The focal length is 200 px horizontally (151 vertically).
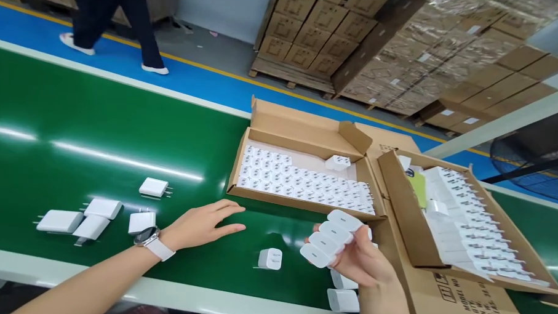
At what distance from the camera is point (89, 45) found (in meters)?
1.594

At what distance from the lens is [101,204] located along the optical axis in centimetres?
29.0

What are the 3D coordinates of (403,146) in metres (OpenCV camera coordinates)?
(0.430, -0.043, 0.804)

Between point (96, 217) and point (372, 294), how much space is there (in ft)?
1.508

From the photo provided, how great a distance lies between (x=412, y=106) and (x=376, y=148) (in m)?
2.934

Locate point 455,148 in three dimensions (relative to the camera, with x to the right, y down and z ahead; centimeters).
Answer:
(56.9, -3.1, 78.1)

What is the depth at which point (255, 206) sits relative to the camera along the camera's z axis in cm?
44.5

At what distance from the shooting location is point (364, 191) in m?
0.572

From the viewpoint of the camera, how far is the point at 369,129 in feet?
2.575

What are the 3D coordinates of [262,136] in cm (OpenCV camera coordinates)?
(-5.1, -7.5, 57.1)

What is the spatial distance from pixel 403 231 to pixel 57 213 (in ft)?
2.252

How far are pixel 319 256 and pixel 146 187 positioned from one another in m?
0.350

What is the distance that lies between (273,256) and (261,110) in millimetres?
564

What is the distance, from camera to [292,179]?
49.6 cm

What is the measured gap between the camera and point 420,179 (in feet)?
2.187

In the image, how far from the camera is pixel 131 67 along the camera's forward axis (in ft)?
5.843

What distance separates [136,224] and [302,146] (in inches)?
19.94

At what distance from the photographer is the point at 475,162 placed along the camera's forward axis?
2222 mm
